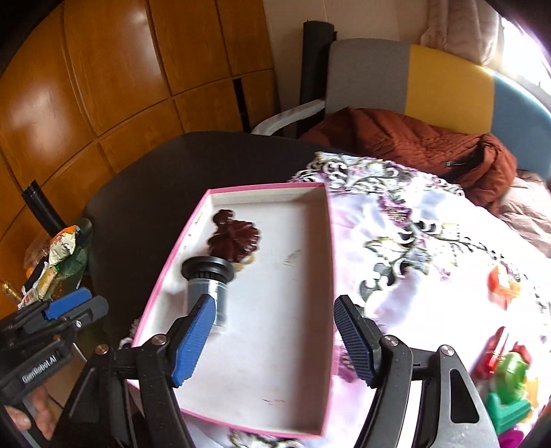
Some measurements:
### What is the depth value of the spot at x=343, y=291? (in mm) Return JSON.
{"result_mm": 209}

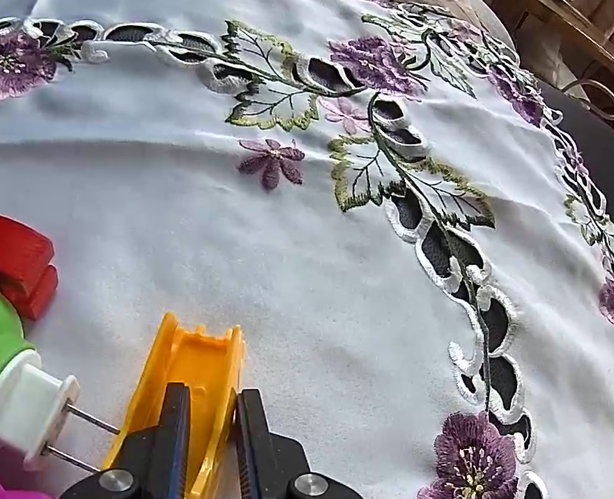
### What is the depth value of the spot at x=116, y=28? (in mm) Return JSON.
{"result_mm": 196}

